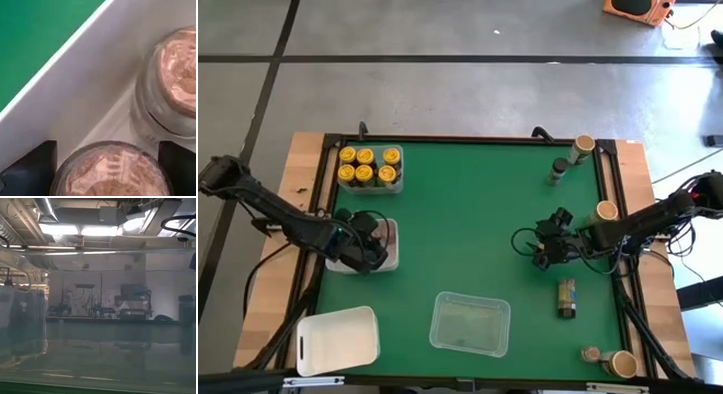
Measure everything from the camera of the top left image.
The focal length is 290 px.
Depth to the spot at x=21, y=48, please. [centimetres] about 16.6 cm
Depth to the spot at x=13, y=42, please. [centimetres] about 16.8 cm
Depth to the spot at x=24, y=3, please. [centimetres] about 17.3 cm
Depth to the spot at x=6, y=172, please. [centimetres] about 7.3 cm
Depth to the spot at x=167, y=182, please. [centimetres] about 8.7 cm
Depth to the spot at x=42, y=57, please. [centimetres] about 16.4 cm
